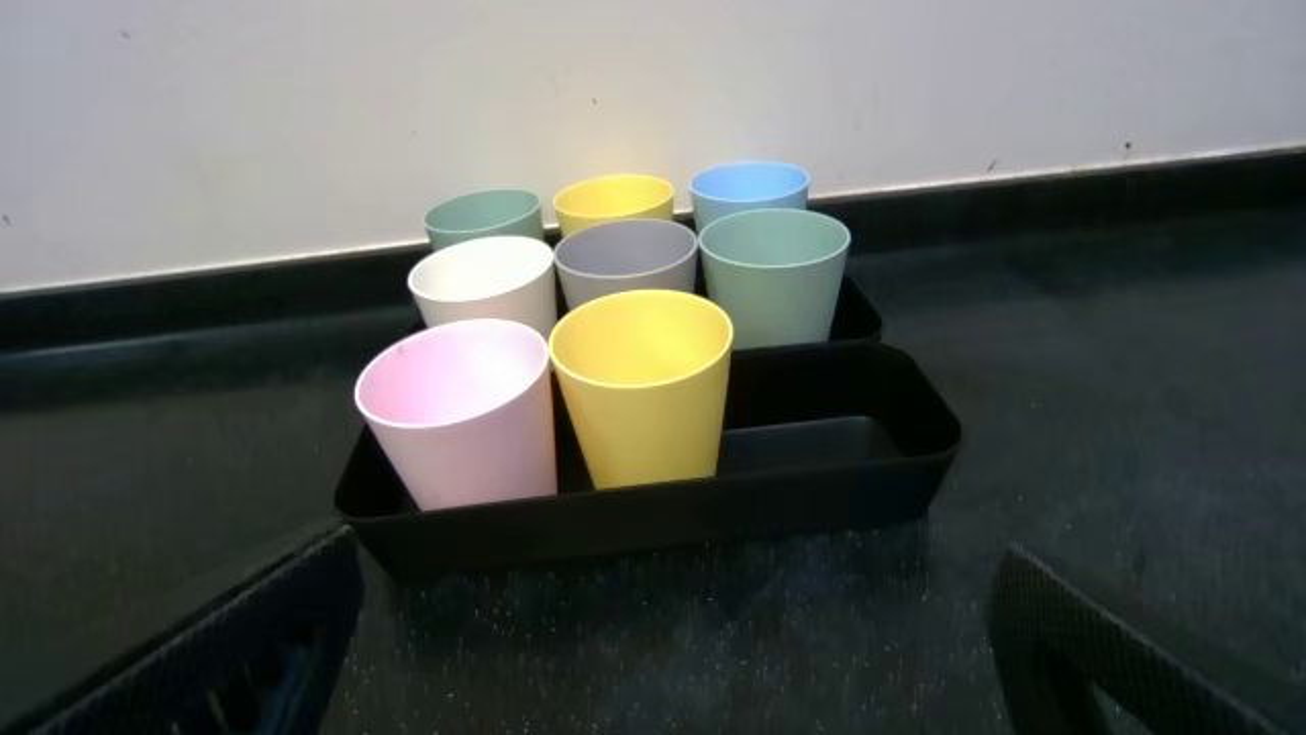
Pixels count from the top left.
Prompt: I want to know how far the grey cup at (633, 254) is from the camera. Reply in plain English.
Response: Roughly 36.4 centimetres from the viewpoint.

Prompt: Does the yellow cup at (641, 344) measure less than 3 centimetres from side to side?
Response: no

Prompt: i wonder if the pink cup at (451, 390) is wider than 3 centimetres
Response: yes

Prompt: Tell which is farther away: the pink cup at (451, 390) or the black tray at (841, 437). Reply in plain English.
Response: The more distant is the black tray.

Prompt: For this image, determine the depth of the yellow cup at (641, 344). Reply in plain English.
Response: Around 29.1 centimetres.

